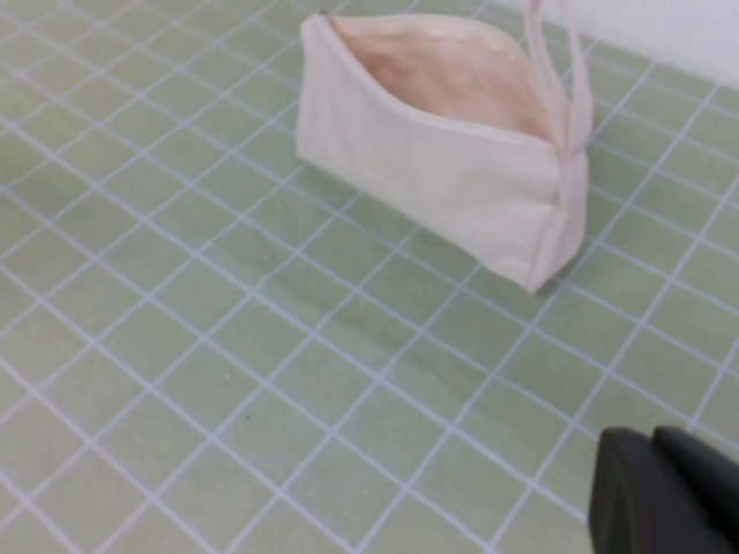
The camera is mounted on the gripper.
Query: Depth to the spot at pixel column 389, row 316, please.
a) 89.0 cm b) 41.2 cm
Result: b
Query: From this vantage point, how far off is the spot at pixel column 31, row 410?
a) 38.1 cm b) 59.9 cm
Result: a
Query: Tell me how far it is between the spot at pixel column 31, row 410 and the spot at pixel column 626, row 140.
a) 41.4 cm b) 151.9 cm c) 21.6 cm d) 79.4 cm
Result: a
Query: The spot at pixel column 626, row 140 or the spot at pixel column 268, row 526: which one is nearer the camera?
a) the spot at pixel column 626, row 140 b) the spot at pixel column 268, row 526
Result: b
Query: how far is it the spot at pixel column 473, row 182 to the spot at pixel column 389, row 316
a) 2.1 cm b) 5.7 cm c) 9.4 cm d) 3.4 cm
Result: c
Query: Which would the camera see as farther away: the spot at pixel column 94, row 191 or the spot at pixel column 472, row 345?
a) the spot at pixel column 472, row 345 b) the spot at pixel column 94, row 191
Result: b
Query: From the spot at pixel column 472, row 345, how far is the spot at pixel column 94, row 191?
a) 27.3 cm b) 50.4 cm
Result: a
